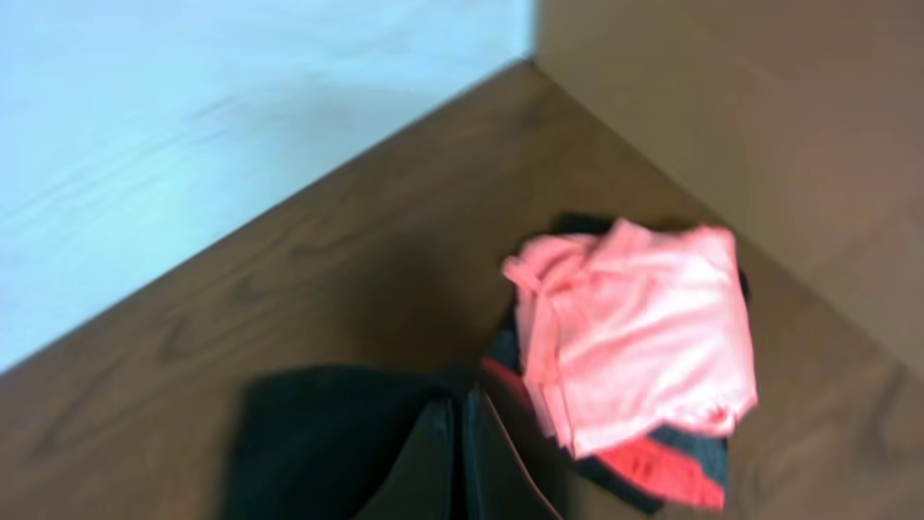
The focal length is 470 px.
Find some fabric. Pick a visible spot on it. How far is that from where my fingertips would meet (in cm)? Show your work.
Where the fingertips would meet: at (456, 429), depth ~ 9.5 cm
Fabric: at (637, 354), depth ~ 39.3 cm
Forward = object depth - fingertip depth = 39.3 - 9.5 = 29.8 cm
Right of the fingertips ~ 15.1 cm
Down from the fingertips ~ 4.7 cm
Straight-line distance = sqrt(forward**2 + right**2 + down**2) = sqrt(29.8**2 + 15.1**2 + 4.7**2) = 33.7 cm
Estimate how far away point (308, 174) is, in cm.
55.4
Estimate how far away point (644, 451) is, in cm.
37.4
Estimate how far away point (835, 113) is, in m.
0.35
